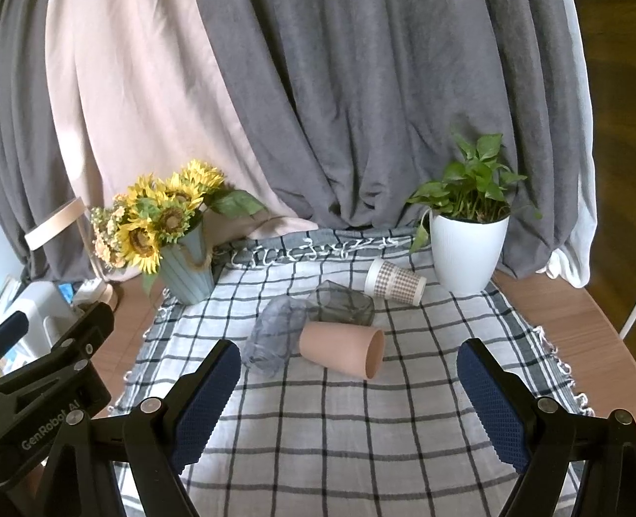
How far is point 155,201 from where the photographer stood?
0.471 metres

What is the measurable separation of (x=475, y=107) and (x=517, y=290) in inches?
13.74

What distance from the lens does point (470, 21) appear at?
0.331 m

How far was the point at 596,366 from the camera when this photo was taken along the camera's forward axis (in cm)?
29.8

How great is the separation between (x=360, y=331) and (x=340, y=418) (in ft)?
0.397

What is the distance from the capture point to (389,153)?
512 millimetres

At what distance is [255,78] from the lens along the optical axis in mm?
472

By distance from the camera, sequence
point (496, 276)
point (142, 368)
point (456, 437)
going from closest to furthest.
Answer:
point (456, 437) → point (142, 368) → point (496, 276)

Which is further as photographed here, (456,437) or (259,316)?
(259,316)

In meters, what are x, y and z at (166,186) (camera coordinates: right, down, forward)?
(-0.288, -0.134, 0.510)

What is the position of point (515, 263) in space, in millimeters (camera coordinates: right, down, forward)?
(387, 10, 506)

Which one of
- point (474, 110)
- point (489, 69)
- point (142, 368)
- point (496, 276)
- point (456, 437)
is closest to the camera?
point (456, 437)

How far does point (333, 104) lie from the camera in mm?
519

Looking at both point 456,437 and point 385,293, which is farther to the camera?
point 385,293

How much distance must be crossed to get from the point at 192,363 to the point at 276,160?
45.5 cm

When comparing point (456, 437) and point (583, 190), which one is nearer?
point (456, 437)

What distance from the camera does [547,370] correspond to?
0.323 meters

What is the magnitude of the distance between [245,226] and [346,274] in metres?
0.272

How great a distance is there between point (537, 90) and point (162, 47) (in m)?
0.677

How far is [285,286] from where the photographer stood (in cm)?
61.4

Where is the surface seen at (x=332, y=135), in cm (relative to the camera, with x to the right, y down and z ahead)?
(2.5, -23.7, 54.9)

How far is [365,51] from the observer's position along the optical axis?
0.413 metres

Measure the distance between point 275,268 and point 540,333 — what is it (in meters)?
0.544
